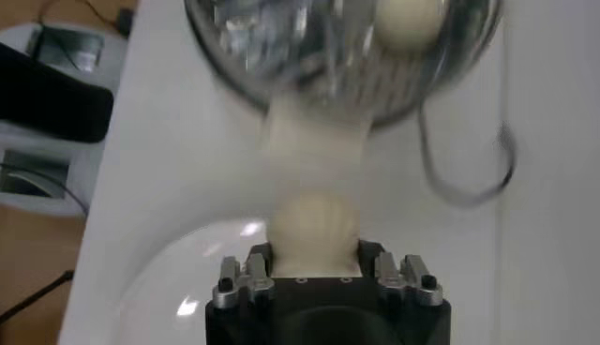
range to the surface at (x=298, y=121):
247 mm.
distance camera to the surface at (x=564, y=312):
471 mm.
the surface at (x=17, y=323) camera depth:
988 mm.
